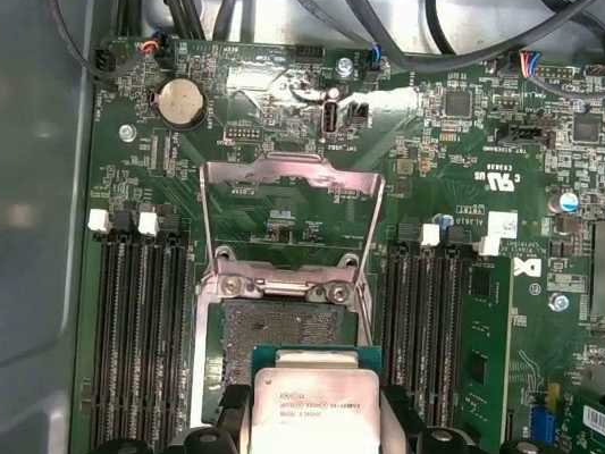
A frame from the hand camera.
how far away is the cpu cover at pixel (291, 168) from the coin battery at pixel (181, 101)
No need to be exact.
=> 56 millimetres
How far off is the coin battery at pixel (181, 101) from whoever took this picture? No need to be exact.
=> 194 millimetres
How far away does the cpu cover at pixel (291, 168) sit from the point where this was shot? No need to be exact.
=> 199 millimetres
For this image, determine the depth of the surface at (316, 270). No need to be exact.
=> 193 millimetres
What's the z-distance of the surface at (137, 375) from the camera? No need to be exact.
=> 193 millimetres
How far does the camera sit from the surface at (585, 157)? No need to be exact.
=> 203 millimetres
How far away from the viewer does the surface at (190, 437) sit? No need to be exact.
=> 108 millimetres
